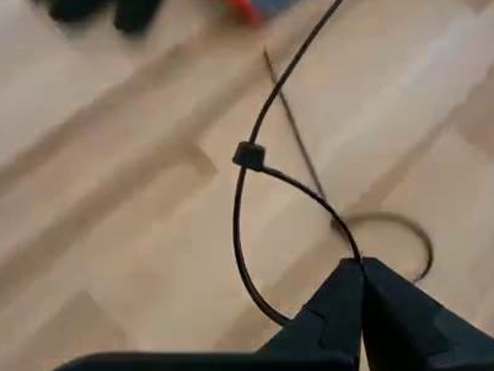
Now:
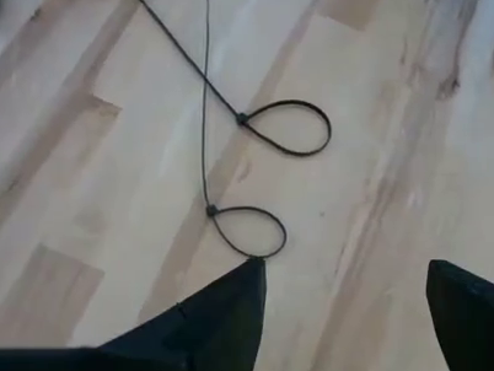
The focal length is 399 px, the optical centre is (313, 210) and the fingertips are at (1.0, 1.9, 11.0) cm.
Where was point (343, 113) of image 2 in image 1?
[453, 249]
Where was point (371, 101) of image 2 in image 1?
[486, 243]
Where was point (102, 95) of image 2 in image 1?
[206, 149]
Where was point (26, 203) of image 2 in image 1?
[88, 241]
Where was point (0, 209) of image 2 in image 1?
[60, 239]
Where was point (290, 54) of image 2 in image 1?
[407, 170]
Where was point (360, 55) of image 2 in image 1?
[485, 189]
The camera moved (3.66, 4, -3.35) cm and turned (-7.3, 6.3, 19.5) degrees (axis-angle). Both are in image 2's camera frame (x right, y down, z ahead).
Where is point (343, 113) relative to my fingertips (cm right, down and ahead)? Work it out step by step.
Same point in image 1: (453, 249)
Lens distortion: small
Corrected for the turn = (453, 249) rotated by (7.3, -6.3, -19.5) degrees = (403, 158)
Shift in x = 403 - 343 = 60 px
Pixels from centre = 403 - 313 = 90 px
Depth = (focal length × move right - pixels from centre × move ahead) / shift = (399 × 3.66 - 90 × (-3.35)) / 60 = (1460.34 - (-301.5)) / 60 = 1761.84 / 60 = 29.4 cm
Right of the camera = (x - centre x) × depth / focal length = (343 - 313) × 29.4 / 399 = 2.2 cm
Down from the camera = (y - centre y) × depth / focal length = (113 - 210) × 29.4 / 399 = -7.1 cm
From the fingertips = (right, down, depth) - fingertips = (2.2, -7.1, 29.4) - (1.0, 1.9, 11.0) = (1.2, -9.0, 18.4) cm
If I closed now, would that point be between the fingertips? no
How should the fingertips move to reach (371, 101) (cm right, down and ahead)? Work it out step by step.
Same point in image 1: (486, 243)
Lens distortion: small
Corrected for the turn = (486, 243) rotated by (7.3, -6.3, -19.5) degrees = (430, 142)
Shift in x = 430 - 371 = 59 px
Pixels from centre = 430 - 313 = 117 px
Depth = (focal length × move right - pixels from centre × move ahead) / shift = (399 × 3.66 - 117 × (-3.35)) / 59 = (1460.34 - (-391.95)) / 59 = 1852.29 / 59 = 31.4 cm
Right of the camera = (x - centre x) × depth / focal length = (371 - 313) × 31.4 / 399 = 4.6 cm
Down from the camera = (y - centre y) × depth / focal length = (101 - 210) × 31.4 / 399 = -8.6 cm
From the fingertips = (right, down, depth) - fingertips = (4.6, -8.6, 31.4) - (1.0, 1.9, 11.0) = (3.6, -10.5, 20.4) cm
If I closed now, would that point be between the fingertips? no
